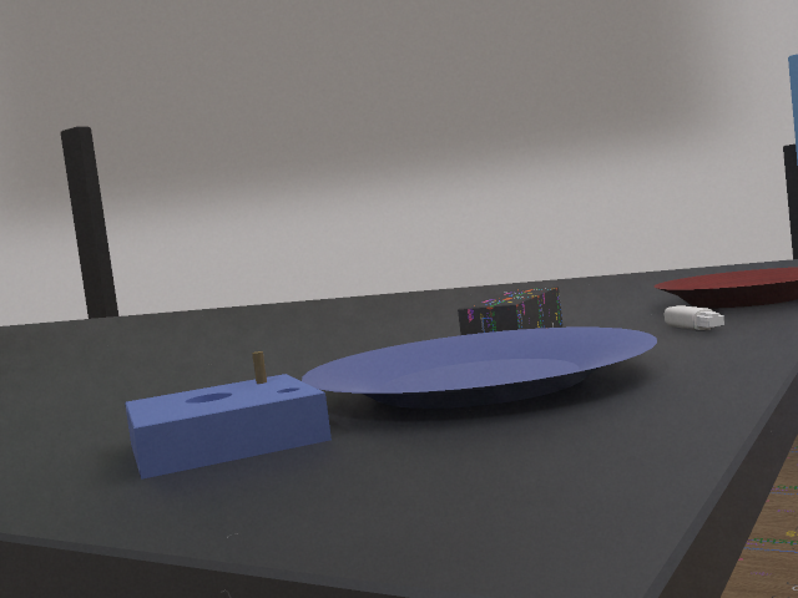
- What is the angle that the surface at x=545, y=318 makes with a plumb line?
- 0 degrees
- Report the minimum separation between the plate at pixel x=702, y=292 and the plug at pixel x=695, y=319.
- 5.6 cm
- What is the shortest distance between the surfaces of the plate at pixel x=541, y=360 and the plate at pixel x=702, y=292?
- 16.9 cm
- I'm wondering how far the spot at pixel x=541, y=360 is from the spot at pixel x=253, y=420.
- 20.3 cm
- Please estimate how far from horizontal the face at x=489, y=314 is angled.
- 90 degrees
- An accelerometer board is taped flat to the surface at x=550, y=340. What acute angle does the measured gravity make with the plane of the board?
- 74 degrees
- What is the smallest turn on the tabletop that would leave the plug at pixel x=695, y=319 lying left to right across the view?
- 79 degrees
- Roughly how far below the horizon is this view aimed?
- 4 degrees
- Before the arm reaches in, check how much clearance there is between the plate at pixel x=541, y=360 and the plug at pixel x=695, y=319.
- 8.1 cm
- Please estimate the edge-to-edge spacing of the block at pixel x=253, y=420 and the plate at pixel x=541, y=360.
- 0.7 cm
